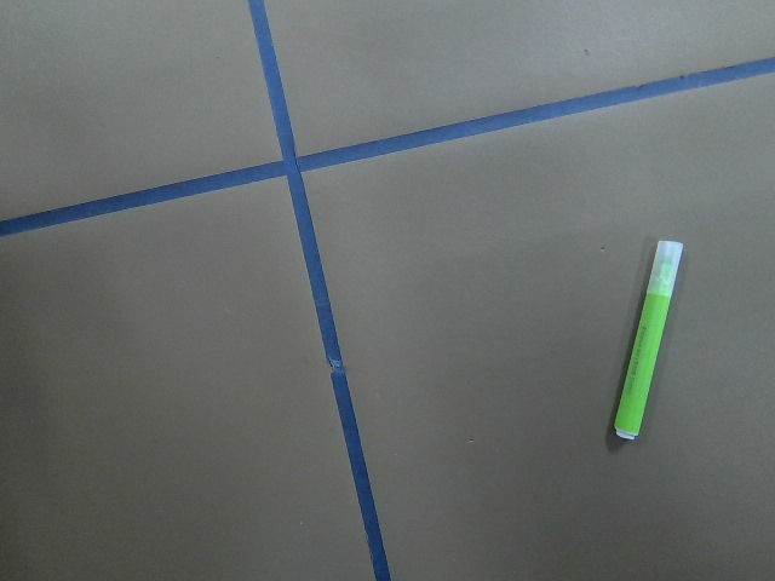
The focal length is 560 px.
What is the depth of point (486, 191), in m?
0.373
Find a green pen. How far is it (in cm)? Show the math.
Position in the image: (644, 341)
Opposite edges: (624, 438), (671, 241)
Apparent size = √((671 − 624)² + (438 − 241)²) = 203 px
Physical size ≈ 13.4 cm
Depth = focal length × physical size / apparent size = 560 × 13.4 / 203 = 37.0 cm
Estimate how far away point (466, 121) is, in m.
0.373
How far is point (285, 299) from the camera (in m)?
0.372
